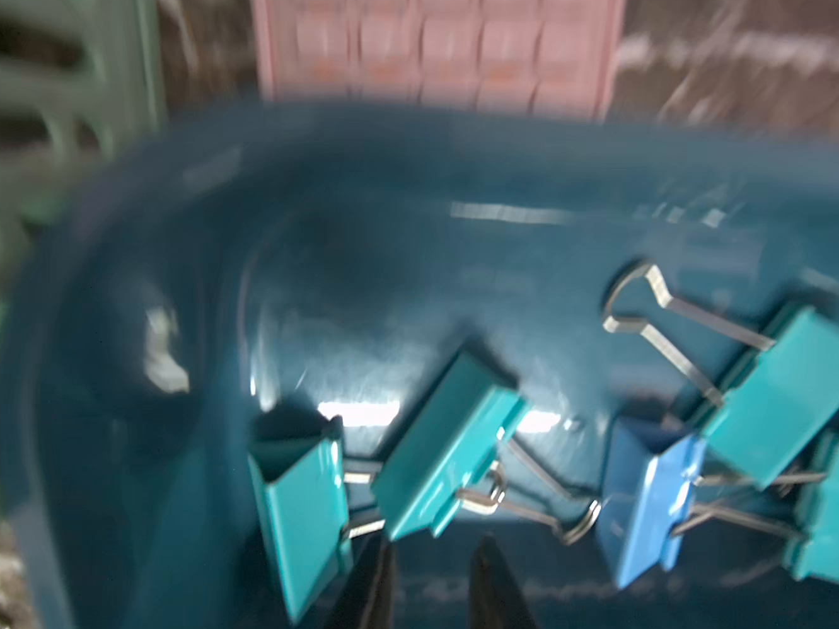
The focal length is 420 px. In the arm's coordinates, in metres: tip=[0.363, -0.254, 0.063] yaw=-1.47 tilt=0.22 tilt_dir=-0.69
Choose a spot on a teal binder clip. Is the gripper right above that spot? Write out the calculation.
Teal binder clip: at (442, 455)
Going straight down, the gripper lands at: (412, 453)
Error right in the picture ~ 0.008 m
Error up in the picture ~ 0.001 m
Picture right, in the arm's axes = (cos(yaw), sin(yaw)) = (cos(-1.47), sin(-1.47)) = (0.101, -0.995)
Picture up, in the arm's axes = (-sin(yaw), cos(yaw)) = (0.995, 0.101)
Move = error right * picture right + error up * picture up = 0.008 * (0.101, -0.995) + 0.001 * (0.995, 0.101) = (0.002, -0.008) m
Goal = tip + move = (0.363, -0.254) + (0.002, -0.008) = (0.365, -0.262) m
Distance to move = sqrt(0.002**2 + (-0.008)**2) = 0.008 m
Lined up (within 0.02 m)? 0.008 < 0.02, so yes
